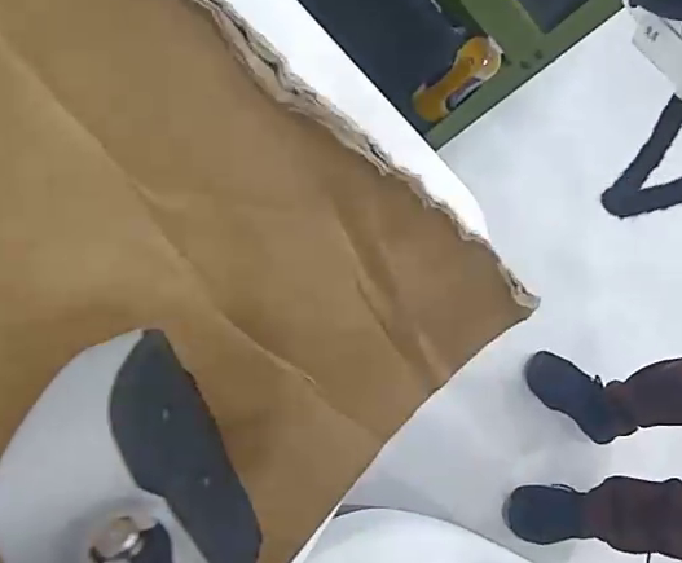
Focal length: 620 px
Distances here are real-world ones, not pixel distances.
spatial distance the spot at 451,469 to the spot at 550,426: 25.7 centimeters
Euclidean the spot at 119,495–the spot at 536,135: 145.6 centimeters
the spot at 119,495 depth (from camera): 8.9 centimeters
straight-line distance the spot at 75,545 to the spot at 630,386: 118.7 centimeters
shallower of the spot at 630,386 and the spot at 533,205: the spot at 630,386
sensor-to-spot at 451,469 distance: 110.6 centimeters
